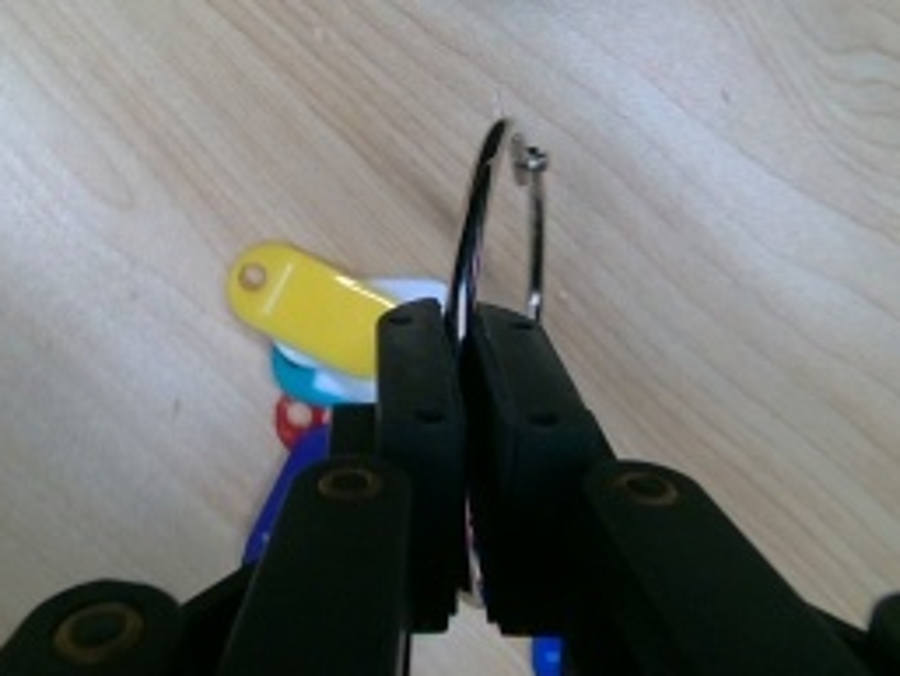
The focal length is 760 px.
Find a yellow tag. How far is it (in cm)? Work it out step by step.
Location: (292, 295)
Endpoints: (291, 346), (330, 267)
Size in the image = √((330 − 291)² + (346 − 267)²) = 88 px
True size ≈ 2.2 cm
Depth = focal length × true size / size in the image = 760 × 2.2 / 88 = 19.0 cm
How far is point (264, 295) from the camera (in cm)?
18.5
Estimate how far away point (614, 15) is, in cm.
18.2
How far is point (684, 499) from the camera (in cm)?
6.9
